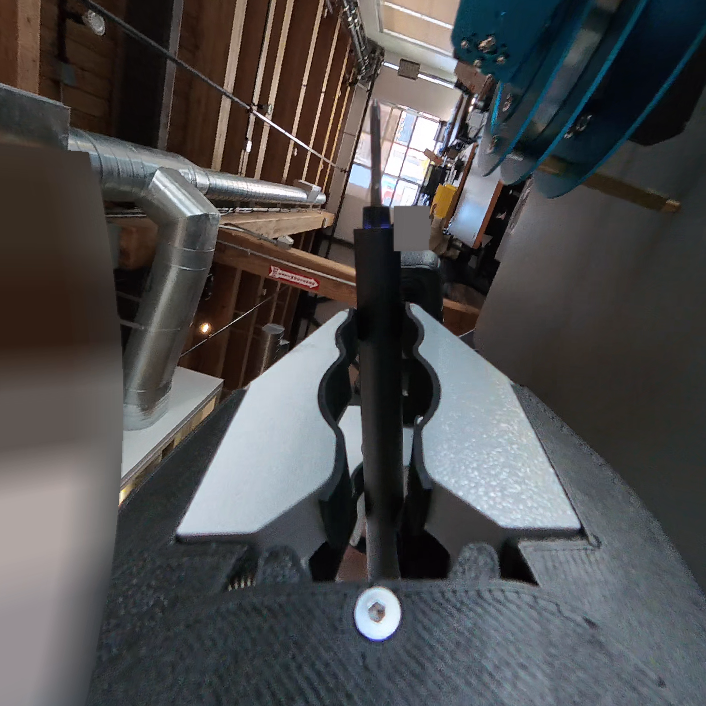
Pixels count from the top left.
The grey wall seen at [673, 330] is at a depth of 5 inches.
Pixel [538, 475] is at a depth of 3 inches.
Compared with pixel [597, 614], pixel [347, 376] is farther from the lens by 2 inches.
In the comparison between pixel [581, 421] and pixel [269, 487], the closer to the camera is pixel [269, 487].
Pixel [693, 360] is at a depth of 4 inches.
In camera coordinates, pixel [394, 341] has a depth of 5 inches.
